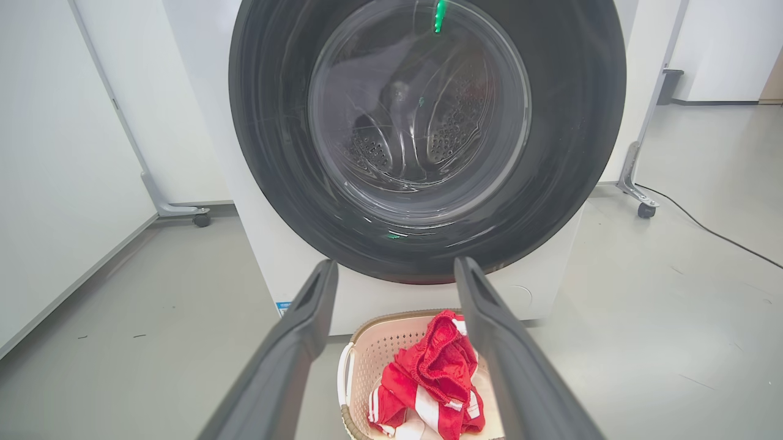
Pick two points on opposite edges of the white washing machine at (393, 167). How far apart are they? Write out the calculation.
Actual span ≈ 51.8 cm
Edge pixels: (222, 167), (603, 167)
Apparent span = 603 - 222 = 381 px
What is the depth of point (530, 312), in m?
0.620
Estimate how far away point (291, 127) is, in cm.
41.7
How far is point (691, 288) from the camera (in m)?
0.719
